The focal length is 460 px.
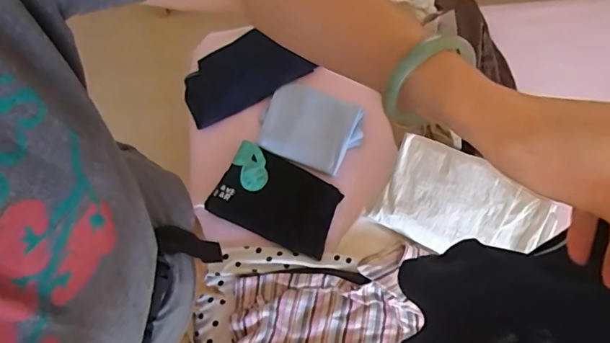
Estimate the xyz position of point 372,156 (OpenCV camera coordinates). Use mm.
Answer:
(140, -31, 960)

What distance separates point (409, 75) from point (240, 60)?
820mm

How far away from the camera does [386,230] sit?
36.37 inches

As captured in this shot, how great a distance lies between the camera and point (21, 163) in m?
0.25

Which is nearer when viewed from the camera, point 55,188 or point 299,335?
point 55,188

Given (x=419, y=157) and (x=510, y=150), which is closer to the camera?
(x=510, y=150)

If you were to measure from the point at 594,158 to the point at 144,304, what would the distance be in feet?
1.15

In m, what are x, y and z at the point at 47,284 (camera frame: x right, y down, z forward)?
(-0.159, 0.070, 0.284)

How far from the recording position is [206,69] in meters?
1.03

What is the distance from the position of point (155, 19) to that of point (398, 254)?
116.6 centimetres

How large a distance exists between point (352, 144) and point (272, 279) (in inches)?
12.68

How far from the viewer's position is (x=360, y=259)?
90.0 cm

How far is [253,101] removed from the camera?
101.8 centimetres

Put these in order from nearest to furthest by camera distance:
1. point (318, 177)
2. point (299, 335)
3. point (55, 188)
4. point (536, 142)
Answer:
1. point (536, 142)
2. point (55, 188)
3. point (299, 335)
4. point (318, 177)

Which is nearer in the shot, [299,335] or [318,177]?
[299,335]

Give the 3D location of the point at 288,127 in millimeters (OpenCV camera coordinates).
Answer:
(-35, -93, 981)

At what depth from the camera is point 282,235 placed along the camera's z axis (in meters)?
0.92

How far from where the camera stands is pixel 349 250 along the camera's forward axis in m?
0.91

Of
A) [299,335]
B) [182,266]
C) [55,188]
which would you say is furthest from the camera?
[299,335]

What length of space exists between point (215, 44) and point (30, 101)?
2.821 ft

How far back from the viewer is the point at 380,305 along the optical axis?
879mm

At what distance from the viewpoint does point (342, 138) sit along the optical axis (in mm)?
967

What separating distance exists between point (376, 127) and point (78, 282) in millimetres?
754
